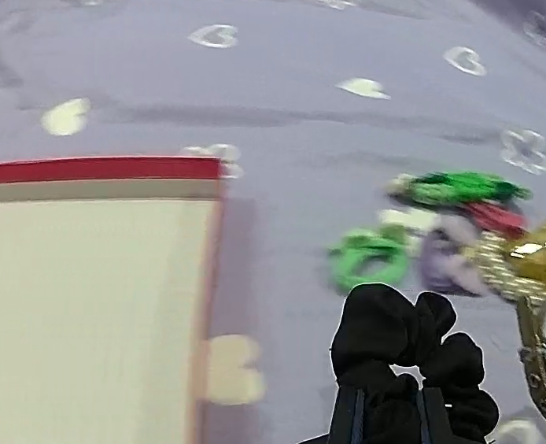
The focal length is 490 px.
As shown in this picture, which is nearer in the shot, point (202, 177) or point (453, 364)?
point (453, 364)

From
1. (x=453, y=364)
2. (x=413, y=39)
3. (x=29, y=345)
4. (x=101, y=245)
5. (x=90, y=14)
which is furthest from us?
(x=413, y=39)

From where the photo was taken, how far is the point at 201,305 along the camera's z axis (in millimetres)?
236

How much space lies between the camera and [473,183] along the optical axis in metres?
0.296

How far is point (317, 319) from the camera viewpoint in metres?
0.239

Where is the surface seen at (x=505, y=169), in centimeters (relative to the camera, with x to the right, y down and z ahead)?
(17.5, -4.4, 34.0)

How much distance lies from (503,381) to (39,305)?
0.807 feet

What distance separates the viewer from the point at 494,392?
0.682 feet

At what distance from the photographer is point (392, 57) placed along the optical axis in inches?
16.79

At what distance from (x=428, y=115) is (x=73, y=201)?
0.270m

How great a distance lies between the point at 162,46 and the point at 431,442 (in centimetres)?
39.8

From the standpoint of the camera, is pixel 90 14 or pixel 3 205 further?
pixel 90 14

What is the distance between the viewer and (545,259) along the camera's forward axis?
0.812 feet

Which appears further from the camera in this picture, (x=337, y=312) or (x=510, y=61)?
(x=510, y=61)

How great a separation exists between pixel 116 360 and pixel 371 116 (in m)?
0.254

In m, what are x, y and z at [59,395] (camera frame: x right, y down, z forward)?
(-0.103, 0.075, 0.201)

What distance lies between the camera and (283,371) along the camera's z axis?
0.216 m

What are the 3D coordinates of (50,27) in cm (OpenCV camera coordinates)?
(-21.8, -18.3, 40.1)

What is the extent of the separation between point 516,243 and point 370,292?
6.69 inches

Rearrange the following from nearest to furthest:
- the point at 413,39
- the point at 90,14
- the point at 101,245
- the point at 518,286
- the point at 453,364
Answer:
the point at 453,364
the point at 518,286
the point at 101,245
the point at 90,14
the point at 413,39

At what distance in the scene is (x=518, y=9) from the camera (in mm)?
475

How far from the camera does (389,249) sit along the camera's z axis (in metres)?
0.267

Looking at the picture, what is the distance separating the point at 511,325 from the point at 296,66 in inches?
10.62
